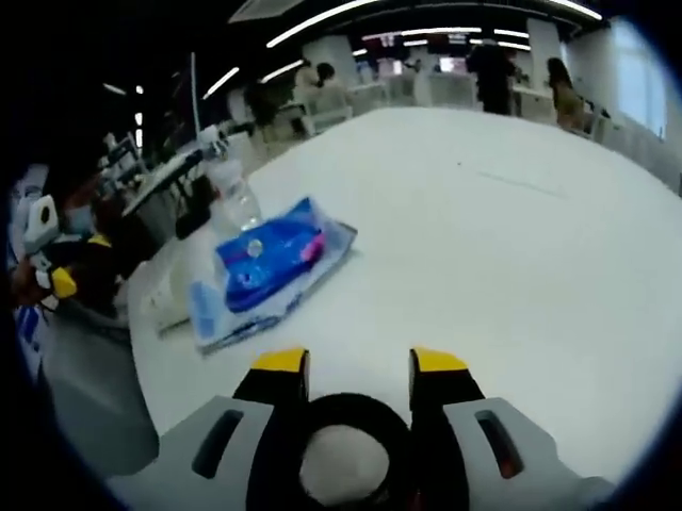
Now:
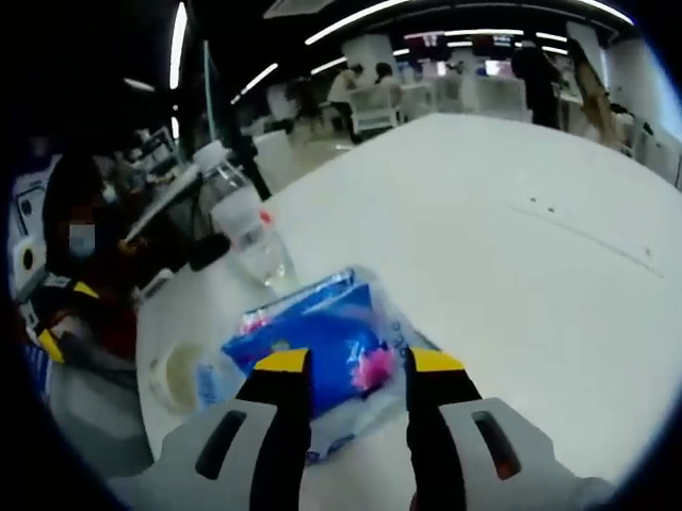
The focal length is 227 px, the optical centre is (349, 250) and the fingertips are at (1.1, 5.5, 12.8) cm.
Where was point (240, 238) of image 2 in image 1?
[226, 191]
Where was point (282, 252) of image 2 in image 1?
[255, 205]
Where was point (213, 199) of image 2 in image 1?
[208, 166]
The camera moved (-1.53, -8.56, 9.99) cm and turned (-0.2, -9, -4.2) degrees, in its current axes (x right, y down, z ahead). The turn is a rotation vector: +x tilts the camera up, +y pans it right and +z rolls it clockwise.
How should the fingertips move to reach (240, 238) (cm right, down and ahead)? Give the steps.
Match in image 1: (226, 191)
Lens distortion: too large to triangulate
Depth by eye ≈ 21.1 cm
Right of the camera ≈ -11.1 cm
Down from the camera ≈ -1.2 cm
From the fingertips = (right, down, depth) - fingertips = (-11.1, -1.2, 21.1) - (1.1, 5.5, 12.8) = (-12.2, -6.7, 8.3) cm
Is that point where the fingertips would close? no
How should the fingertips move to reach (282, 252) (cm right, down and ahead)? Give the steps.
Match in image 1: (255, 205)
Lens distortion: too large to triangulate
Depth by eye ≈ 24.6 cm
Right of the camera ≈ -7.5 cm
Down from the camera ≈ 0.2 cm
From the fingertips = (right, down, depth) - fingertips = (-7.5, 0.2, 24.6) - (1.1, 5.5, 12.8) = (-8.6, -5.3, 11.8) cm
Is that point where the fingertips would close? no
